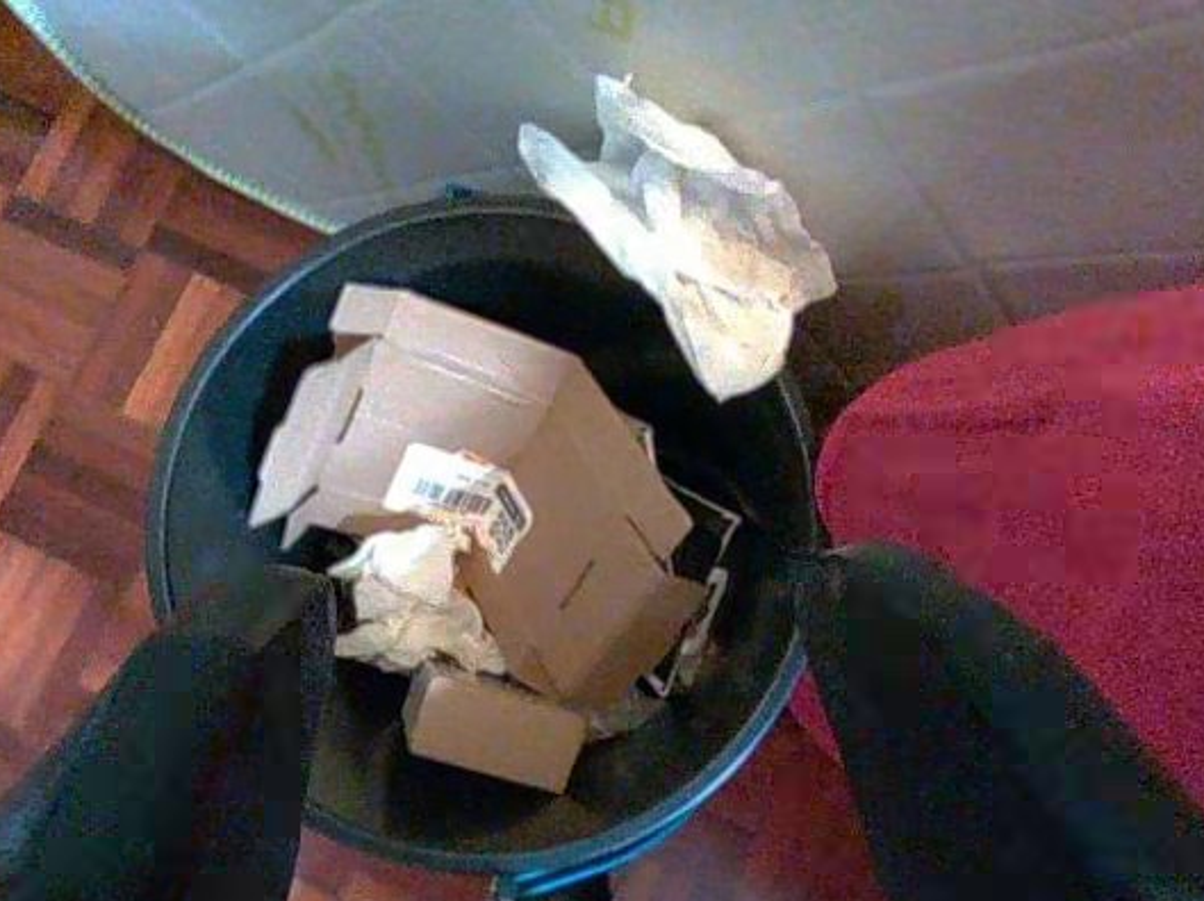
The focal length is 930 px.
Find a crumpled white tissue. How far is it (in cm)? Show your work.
Pixel: (688, 215)
Endpoints: (596, 109), (789, 342)
Span in the image = √((789 − 596)² + (342 − 109)²) = 303 px
True span ≈ 13.2 cm
Depth = focal length × true span ÷ span in the image = 930 × 13.2 ÷ 303 = 40.5 cm
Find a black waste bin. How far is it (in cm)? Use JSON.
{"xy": [194, 444], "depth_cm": 42.0}
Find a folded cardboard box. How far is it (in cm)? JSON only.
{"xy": [508, 492], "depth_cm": 54.6}
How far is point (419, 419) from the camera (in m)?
0.515
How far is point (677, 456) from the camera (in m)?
0.562
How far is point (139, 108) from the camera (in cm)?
66.4
